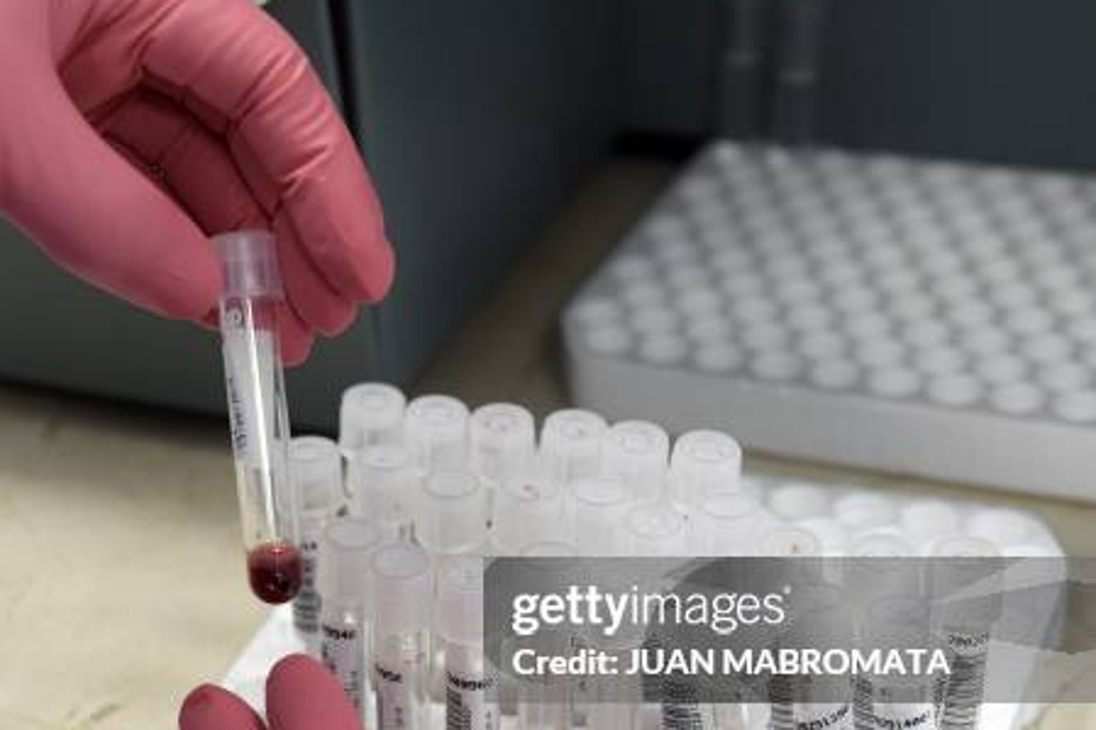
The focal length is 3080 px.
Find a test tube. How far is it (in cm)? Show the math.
Location: (259, 411)
Edge pixels: (245, 235), (274, 601)
Apparent size = √((274 − 245)² + (601 − 235)²) = 367 px
Actual size ≈ 7.5 cm
Distance from the camera = focal length × actual size / apparent size = 3080 × 7.5 / 367 = 62.9 cm
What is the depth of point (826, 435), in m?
0.744
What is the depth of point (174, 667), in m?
0.689
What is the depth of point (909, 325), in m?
0.762
